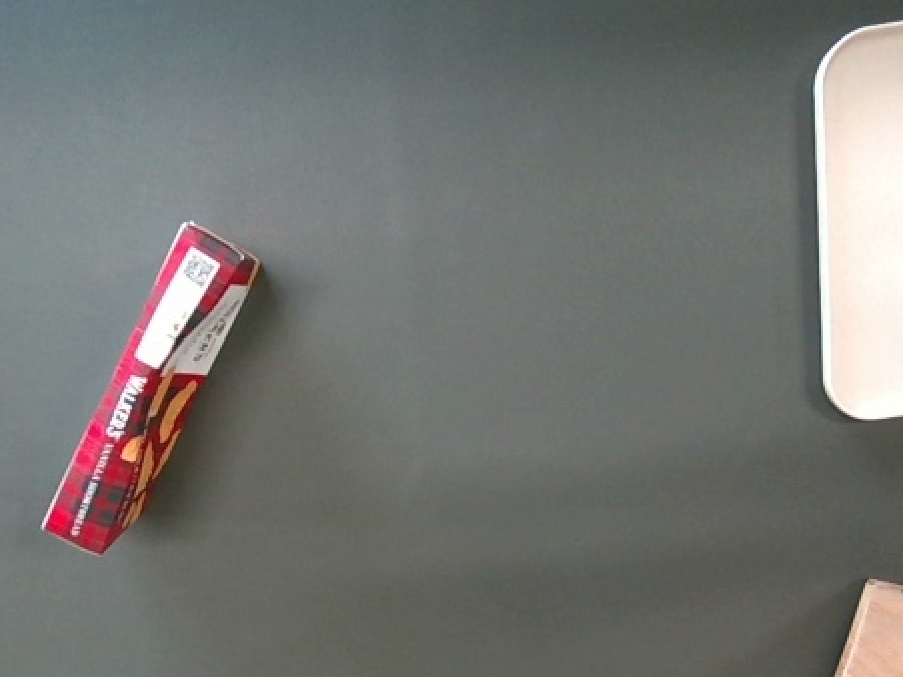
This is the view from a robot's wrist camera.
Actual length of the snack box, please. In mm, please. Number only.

211

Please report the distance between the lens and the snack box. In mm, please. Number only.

477

